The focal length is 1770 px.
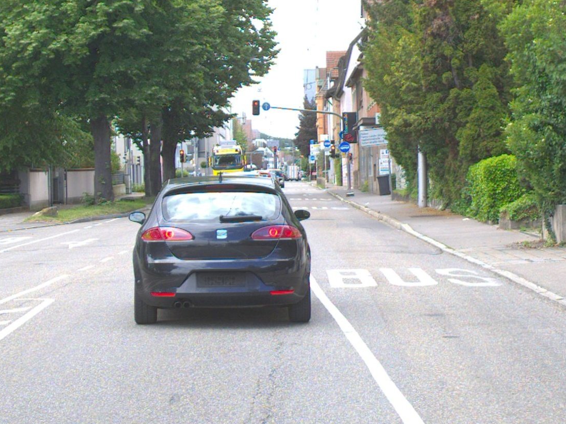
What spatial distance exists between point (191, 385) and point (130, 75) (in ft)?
188

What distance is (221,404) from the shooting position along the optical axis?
11.0 metres

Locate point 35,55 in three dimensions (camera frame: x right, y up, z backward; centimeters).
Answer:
(-958, 602, -6836)

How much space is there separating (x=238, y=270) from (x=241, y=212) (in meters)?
0.52

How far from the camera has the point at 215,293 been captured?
16195 mm

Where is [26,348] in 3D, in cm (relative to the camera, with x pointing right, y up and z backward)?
(-206, -109, -1415)

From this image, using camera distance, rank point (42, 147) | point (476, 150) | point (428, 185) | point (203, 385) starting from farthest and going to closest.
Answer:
point (42, 147) → point (428, 185) → point (476, 150) → point (203, 385)

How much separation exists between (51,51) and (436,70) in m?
25.6

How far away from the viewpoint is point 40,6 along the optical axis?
67.3 metres

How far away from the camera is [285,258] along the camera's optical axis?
53.4ft

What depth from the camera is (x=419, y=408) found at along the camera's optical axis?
10.7 metres

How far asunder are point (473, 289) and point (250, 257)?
17.2 feet

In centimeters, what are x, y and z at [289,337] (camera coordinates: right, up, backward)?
(6, -108, -1530)

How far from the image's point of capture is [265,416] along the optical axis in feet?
34.2

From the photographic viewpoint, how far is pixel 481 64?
154 ft

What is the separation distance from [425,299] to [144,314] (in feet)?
11.7

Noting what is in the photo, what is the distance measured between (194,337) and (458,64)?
32.8 meters

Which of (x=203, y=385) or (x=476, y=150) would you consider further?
(x=476, y=150)

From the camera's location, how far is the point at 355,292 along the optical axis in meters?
20.4

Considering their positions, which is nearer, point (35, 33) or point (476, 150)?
point (476, 150)

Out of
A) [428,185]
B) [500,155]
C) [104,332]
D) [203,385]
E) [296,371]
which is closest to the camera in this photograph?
[203,385]

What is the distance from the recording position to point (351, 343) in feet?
48.1

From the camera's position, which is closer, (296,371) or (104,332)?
(296,371)
